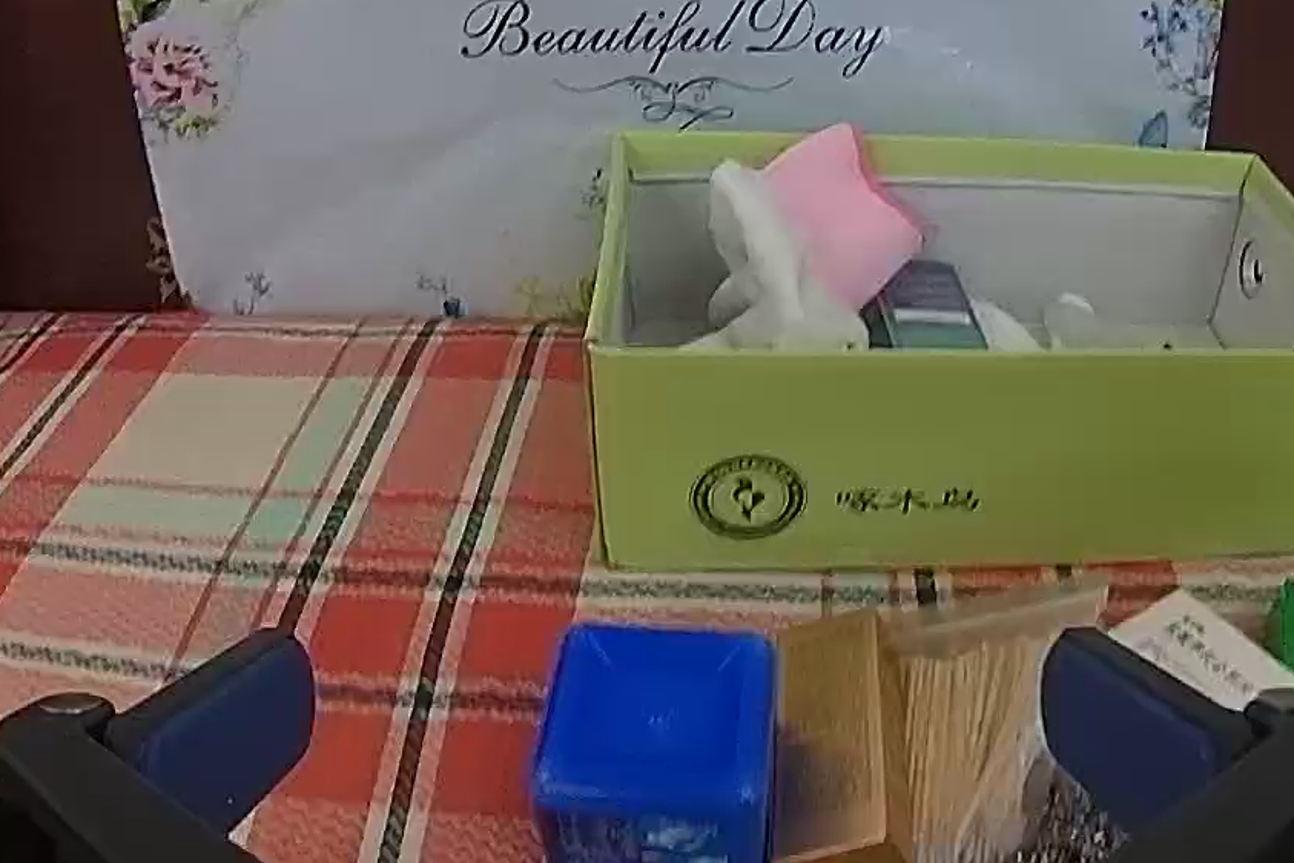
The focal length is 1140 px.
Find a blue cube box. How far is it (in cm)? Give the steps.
Position in the image: (657, 757)
Edge pixels: (533, 760), (775, 772)
Apparent size = √((775 - 533)² + (772 - 760)²) = 242 px
Real size ≈ 5.6 cm
Depth = focal length × real size / apparent size = 1140 × 5.6 / 242 = 26.4 cm
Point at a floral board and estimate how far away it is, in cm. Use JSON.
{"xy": [677, 13], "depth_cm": 45.3}
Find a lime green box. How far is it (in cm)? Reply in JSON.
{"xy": [1000, 458], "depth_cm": 34.6}
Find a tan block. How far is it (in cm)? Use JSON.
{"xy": [834, 750], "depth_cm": 28.1}
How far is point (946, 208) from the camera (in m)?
0.468
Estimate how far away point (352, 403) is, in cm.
45.6
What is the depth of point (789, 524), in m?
0.362
